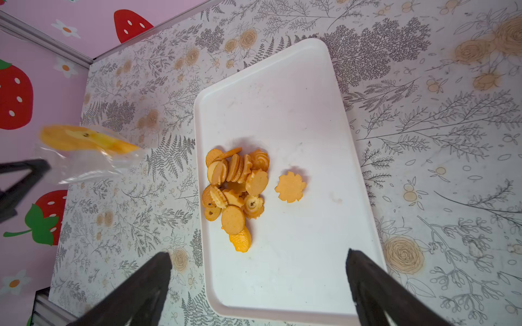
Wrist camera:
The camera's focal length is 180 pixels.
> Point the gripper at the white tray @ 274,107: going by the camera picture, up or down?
up
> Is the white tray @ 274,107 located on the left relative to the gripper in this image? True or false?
False.
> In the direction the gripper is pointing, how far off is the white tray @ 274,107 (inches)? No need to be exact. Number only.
10
